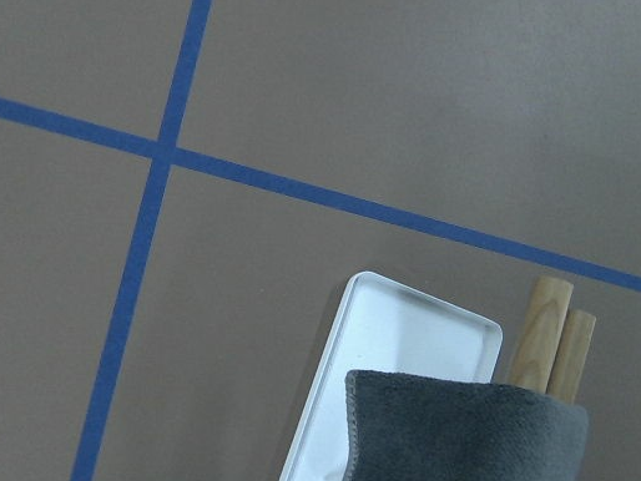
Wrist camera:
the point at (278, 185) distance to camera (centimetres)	32.9
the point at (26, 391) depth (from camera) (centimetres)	27.9
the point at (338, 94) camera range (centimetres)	34.7
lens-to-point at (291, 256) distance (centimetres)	32.7
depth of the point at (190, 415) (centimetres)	30.1
